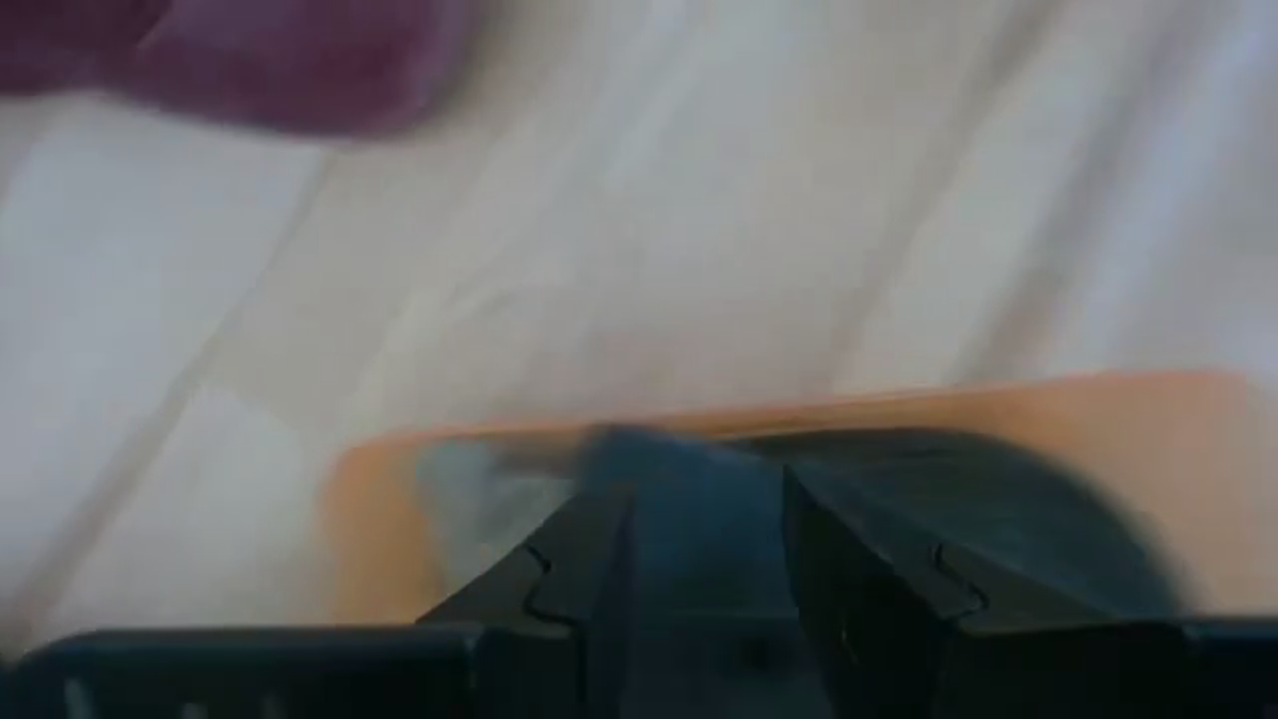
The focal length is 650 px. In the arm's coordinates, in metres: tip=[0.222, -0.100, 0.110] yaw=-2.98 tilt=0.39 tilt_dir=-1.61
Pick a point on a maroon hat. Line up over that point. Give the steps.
Maroon hat: at (304, 66)
Going straight down, the gripper lands at: (644, 429)
Gap right in the picture ≈ -0.117 m
Gap up in the picture ≈ 0.123 m
Picture right, in the arm's axes = (cos(yaw), sin(yaw)) = (cos(-2.98), sin(-2.98)) = (-0.987, -0.161)
Picture up, in the arm's axes = (-sin(yaw), cos(yaw)) = (0.161, -0.987)
Move = gap right · picture right + gap up · picture up = -0.117 · (-0.987, -0.161) + 0.123 · (0.161, -0.987) = (0.135, -0.103) m
New position = tip + move = (0.222, -0.100) + (0.135, -0.103) = (0.357, -0.203) m
Length of the move = √(0.135² + (-0.103)²) = 0.170 m
Lined up before the move (within 0.02 m)? 0.170 ≥ 0.02, so no
